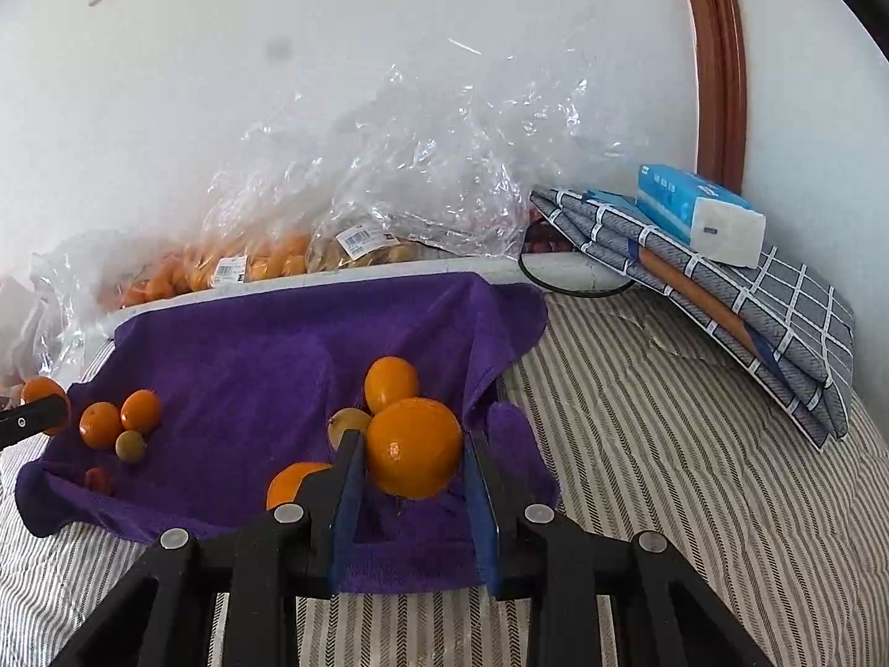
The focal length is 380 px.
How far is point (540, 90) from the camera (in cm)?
35.3
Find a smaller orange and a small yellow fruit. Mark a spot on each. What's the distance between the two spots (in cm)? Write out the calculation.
Smaller orange: pixel (283, 489), depth ~ 15.5 cm
Small yellow fruit: pixel (349, 419), depth ~ 19.6 cm
Gap in the image plane ~ 3.5 cm
Depth gap = 19.6 - 15.5 = 4.1 cm
Total distance = sqrt(gap in the image plane**2 + depth gap**2) = sqrt(3.5**2 + 4.1**2) = 5.4 cm
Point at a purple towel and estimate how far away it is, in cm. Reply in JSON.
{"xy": [249, 376], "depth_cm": 26.9}
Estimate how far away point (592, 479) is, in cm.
17.6
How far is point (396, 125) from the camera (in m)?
0.341
